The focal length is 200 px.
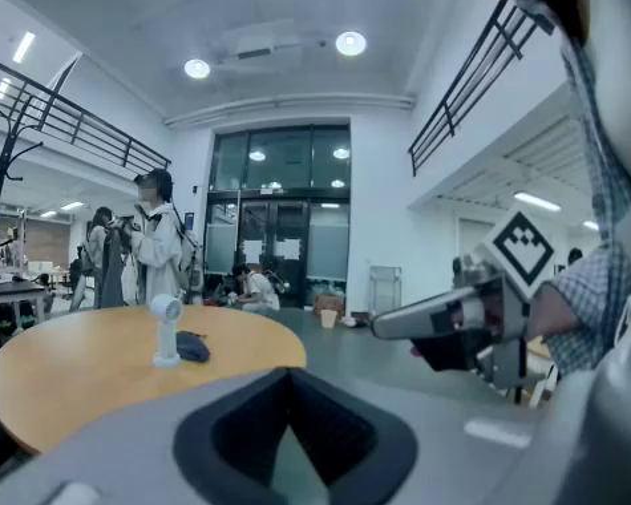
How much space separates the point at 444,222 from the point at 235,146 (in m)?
4.816

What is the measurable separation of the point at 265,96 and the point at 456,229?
480.4cm

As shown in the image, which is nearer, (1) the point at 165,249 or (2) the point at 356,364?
(1) the point at 165,249

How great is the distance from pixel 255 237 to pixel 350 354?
2.995 metres

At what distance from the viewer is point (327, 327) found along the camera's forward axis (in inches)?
120.15

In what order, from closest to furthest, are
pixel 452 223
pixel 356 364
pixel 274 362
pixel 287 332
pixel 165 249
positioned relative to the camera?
pixel 274 362 → pixel 287 332 → pixel 165 249 → pixel 356 364 → pixel 452 223

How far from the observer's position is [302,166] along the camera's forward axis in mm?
4215

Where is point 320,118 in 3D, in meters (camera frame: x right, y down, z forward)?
(0.194, -2.896, 3.996)

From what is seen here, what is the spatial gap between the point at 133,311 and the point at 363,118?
4885 mm

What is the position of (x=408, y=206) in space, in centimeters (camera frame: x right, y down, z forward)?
(177.9, -88.0, 374.0)

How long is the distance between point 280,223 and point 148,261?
131.27 inches

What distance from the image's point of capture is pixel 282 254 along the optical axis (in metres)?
4.100

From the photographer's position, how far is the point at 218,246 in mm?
4119

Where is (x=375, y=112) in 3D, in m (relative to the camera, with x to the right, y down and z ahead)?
(1.365, -3.015, 3.912)

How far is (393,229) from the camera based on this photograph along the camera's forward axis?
3.775 m

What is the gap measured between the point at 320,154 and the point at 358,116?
1.163 meters

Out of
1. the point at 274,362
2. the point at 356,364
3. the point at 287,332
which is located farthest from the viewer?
the point at 356,364

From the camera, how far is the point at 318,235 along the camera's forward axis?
4167 mm

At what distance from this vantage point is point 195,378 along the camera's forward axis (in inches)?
13.06

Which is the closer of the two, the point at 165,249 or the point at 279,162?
the point at 165,249

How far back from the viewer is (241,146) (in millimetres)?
4285

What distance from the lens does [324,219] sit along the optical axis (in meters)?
4.183

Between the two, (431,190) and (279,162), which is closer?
(431,190)
